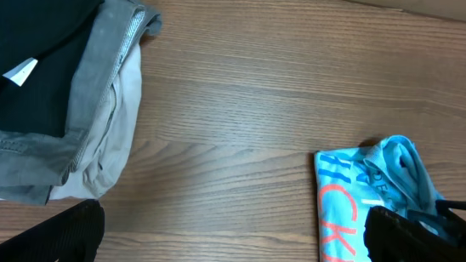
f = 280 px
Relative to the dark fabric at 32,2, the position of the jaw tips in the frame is lower.
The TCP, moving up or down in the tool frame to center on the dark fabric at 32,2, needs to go 58 mm up.
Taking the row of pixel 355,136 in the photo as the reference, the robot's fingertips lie below it.
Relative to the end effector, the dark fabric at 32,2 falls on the left.
